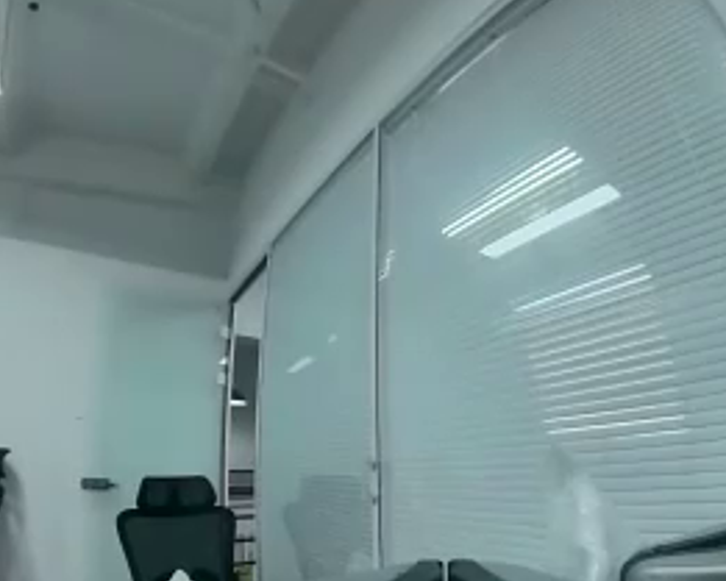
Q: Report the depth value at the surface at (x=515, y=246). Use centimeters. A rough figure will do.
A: 90 cm
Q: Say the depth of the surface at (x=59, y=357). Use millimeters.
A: 2481 mm
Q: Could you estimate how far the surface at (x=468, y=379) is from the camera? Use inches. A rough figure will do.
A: 36 in
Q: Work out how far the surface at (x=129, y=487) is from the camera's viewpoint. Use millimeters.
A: 2400 mm
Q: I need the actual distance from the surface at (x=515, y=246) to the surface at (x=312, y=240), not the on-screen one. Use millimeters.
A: 1179 mm
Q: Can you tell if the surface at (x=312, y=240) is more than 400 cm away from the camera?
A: No
